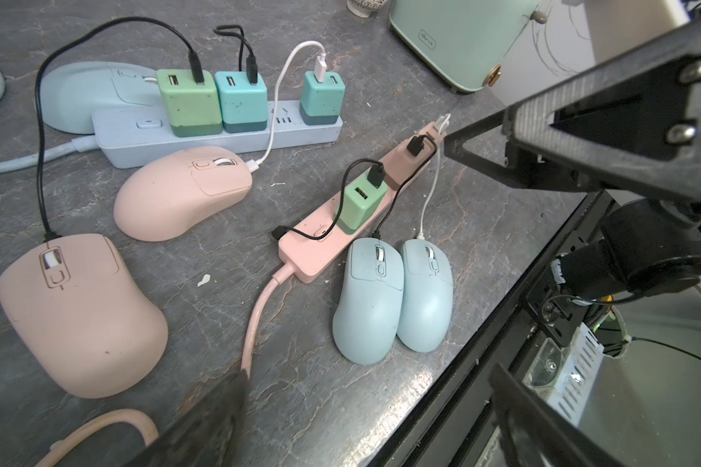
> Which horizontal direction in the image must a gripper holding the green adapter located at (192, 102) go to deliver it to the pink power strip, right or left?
right
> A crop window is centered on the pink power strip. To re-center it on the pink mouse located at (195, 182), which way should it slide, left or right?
left
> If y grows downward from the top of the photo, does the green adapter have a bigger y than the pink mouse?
no
